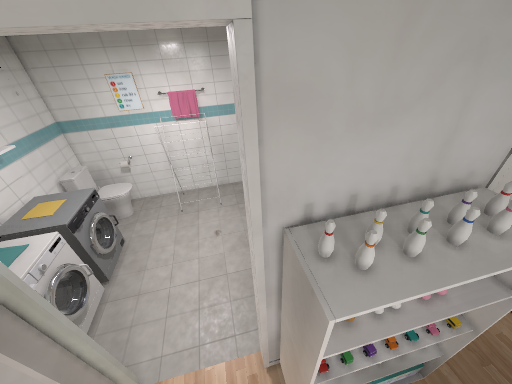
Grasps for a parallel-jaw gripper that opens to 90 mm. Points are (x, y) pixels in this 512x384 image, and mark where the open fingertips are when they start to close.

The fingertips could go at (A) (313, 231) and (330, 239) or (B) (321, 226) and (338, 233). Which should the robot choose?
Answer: B

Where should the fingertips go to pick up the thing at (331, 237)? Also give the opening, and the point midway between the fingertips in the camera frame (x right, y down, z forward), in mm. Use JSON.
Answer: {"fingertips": [[321, 225], [338, 235]], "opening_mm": 56, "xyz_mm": [215, 113, 605]}

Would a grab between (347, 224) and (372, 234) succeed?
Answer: No

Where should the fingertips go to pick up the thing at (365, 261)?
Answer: [[357, 236], [384, 247]]

